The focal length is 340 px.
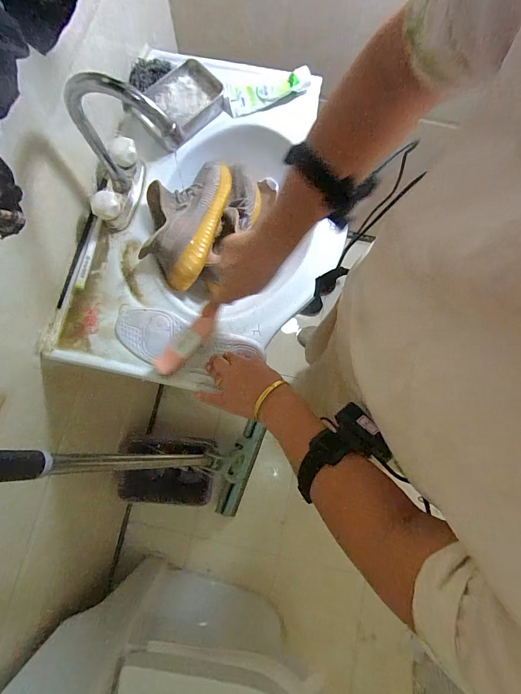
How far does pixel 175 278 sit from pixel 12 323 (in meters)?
0.236

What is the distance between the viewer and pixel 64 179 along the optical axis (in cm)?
50.1

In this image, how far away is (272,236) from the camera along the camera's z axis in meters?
0.390

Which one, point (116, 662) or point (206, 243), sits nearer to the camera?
point (206, 243)

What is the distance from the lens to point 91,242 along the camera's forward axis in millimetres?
561

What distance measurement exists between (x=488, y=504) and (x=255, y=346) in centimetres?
38.1

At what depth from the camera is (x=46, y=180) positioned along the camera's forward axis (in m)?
0.464

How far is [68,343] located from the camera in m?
0.537

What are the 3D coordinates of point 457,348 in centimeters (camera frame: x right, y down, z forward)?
(11.1, 0.1, 19.3)

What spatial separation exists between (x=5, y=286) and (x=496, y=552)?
539mm

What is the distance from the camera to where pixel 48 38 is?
0.273m

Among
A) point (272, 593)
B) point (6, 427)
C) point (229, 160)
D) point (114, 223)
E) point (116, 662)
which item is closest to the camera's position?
point (6, 427)

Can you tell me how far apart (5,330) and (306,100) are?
624 millimetres

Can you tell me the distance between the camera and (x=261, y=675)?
737 mm

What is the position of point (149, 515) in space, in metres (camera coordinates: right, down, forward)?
(-0.369, 0.556, 1.128)

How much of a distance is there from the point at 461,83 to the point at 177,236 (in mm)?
391

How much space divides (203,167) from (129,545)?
1123mm

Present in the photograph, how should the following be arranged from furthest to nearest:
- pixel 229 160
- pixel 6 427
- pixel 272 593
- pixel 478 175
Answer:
pixel 272 593 → pixel 229 160 → pixel 6 427 → pixel 478 175

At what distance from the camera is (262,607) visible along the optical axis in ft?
3.695

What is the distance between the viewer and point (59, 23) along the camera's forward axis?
268 mm

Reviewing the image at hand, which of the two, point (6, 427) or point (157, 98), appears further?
point (157, 98)

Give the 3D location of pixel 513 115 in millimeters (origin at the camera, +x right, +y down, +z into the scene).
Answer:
(126, -116, 169)
